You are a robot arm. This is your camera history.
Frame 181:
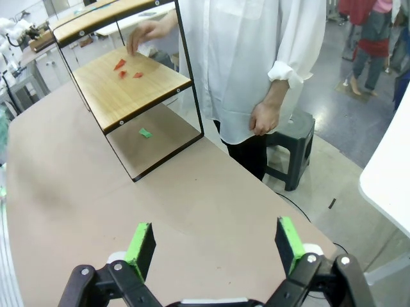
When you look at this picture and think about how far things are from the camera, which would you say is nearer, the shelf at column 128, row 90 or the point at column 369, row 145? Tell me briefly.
The shelf at column 128, row 90 sits closer.
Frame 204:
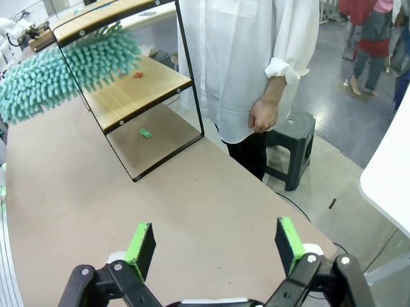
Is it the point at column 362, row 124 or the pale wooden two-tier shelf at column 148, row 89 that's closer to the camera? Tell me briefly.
The pale wooden two-tier shelf at column 148, row 89 is closer.
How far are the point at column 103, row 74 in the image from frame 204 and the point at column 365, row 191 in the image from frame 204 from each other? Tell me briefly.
Somewhere around 561 millimetres.
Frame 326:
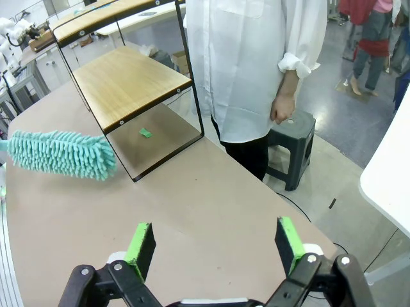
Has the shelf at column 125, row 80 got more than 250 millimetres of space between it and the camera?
yes
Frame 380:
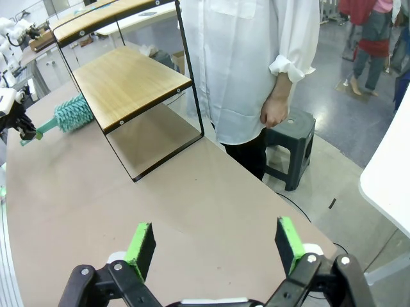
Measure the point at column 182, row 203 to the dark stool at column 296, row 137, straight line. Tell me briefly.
It's about 843 millimetres.
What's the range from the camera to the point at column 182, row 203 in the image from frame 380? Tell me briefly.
Around 457 millimetres.
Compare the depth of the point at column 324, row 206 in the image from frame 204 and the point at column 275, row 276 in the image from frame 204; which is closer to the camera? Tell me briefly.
The point at column 275, row 276 in the image from frame 204 is in front.
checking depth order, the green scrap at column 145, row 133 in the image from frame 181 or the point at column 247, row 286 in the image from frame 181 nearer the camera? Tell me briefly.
The point at column 247, row 286 in the image from frame 181 is in front.
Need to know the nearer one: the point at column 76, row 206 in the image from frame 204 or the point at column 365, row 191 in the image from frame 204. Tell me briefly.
The point at column 365, row 191 in the image from frame 204 is closer.
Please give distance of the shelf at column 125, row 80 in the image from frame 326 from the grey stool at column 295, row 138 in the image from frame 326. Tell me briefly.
886 millimetres
